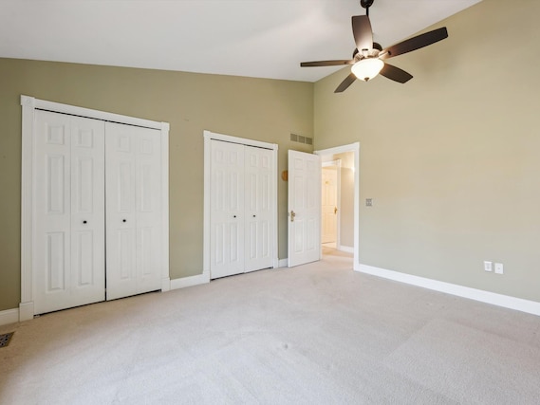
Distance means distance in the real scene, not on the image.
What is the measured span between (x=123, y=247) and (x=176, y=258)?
665 millimetres

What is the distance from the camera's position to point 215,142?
12.8ft

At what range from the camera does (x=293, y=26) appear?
297 centimetres

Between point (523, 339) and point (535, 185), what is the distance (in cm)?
162

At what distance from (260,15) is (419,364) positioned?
3474mm

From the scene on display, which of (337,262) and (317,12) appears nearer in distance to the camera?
(317,12)

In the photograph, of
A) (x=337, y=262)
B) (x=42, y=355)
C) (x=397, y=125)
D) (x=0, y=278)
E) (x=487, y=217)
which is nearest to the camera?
(x=42, y=355)

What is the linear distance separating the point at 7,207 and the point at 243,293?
2638 millimetres

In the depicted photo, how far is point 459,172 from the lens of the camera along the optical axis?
330 centimetres

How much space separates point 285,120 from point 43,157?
11.5 feet

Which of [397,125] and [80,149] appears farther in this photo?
[397,125]

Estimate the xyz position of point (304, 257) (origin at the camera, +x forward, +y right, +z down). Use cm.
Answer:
(483, 65, 103)

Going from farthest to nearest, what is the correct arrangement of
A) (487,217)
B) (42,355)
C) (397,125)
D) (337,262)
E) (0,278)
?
(337,262) > (397,125) > (487,217) > (0,278) > (42,355)

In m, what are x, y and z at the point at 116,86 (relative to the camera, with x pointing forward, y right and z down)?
(3.12, -1.85, -1.39)

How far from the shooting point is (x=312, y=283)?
149 inches

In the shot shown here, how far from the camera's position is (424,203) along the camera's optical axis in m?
3.64

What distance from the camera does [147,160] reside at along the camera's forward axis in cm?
332

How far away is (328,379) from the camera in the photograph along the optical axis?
5.73ft

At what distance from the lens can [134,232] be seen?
3246mm

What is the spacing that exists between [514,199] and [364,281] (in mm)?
2070

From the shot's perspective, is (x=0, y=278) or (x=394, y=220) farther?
(x=394, y=220)

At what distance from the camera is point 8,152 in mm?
2562

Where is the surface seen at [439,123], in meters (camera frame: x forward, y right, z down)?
(3.47, 2.31, -1.07)
